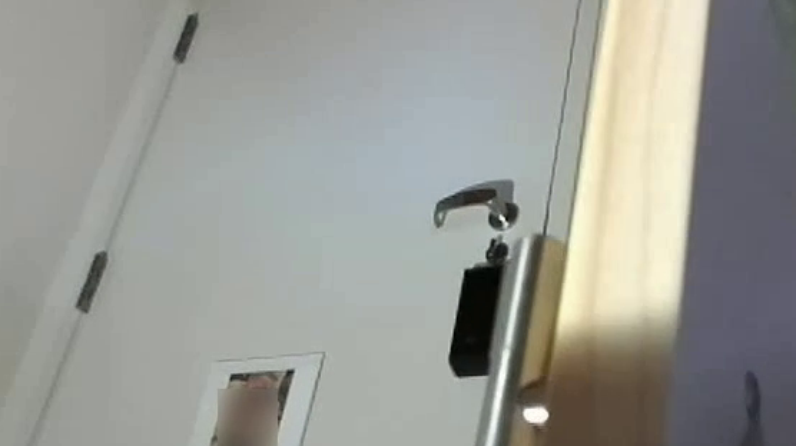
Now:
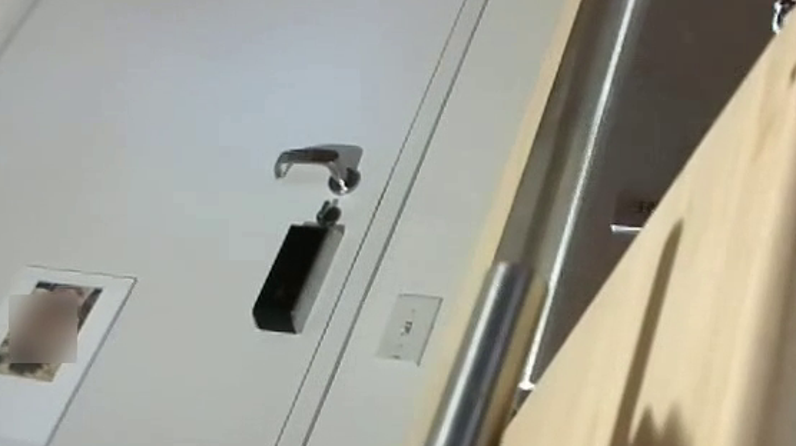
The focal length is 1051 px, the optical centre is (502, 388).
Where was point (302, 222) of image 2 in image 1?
[474, 264]
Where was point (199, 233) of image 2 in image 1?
[374, 297]
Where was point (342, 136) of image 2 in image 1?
[492, 173]
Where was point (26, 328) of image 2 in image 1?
[231, 420]
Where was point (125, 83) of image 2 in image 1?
[265, 169]
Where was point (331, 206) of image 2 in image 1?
[497, 243]
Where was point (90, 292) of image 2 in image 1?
[284, 374]
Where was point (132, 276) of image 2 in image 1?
[320, 351]
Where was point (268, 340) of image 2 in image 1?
[469, 386]
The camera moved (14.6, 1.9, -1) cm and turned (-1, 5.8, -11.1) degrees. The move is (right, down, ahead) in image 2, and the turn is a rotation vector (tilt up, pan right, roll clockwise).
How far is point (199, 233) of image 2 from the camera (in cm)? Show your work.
Match in image 1: (374, 297)
Lens distortion: small
Corrected for the turn = (374, 297) rotated by (1, -5.8, 11.1) degrees = (287, 243)
Disparity in x = 287 - 199 = 88 px
Pixels from centre = 287 - 502 = -215 px
Depth = (focal length * move right - pixels from centre * move ahead) / disparity = (1051 * 14.6 - (-215) * (-1)) / 88 = (15344.6 - 215) / 88 = 15129.6 / 88 = 171.9 cm
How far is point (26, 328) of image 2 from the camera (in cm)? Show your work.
Match in image 1: (231, 420)
Lens distortion: small
Corrected for the turn = (231, 420) rotated by (1, -5.8, 11.1) degrees = (115, 338)
Disparity in x = 115 - 26 = 89 px
Pixels from centre = 115 - 502 = -387 px
Depth = (focal length * move right - pixels from centre * move ahead) / disparity = (1051 * 14.6 - (-387) * (-1)) / 89 = (15344.6 - 387) / 89 = 14957.6 / 89 = 168.1 cm
